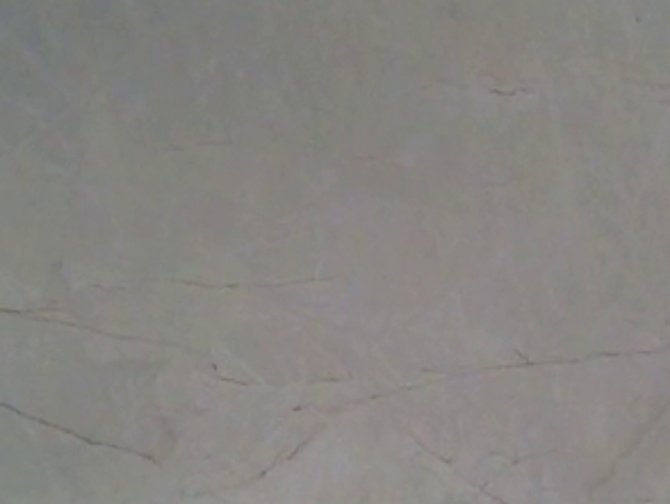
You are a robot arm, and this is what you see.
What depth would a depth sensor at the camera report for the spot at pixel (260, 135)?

8.9 inches

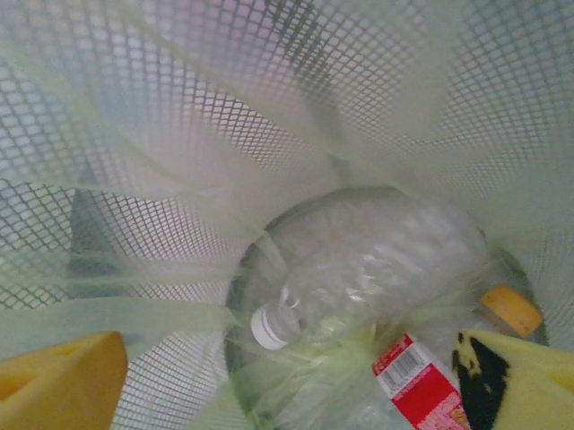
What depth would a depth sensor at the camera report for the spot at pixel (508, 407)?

2.8 inches

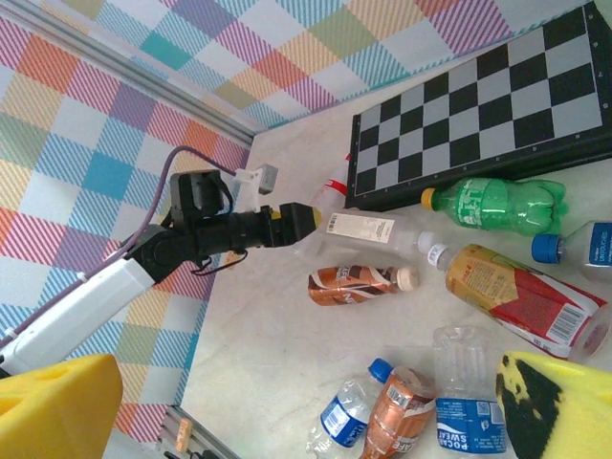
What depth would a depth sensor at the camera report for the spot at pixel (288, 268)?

28.8 inches

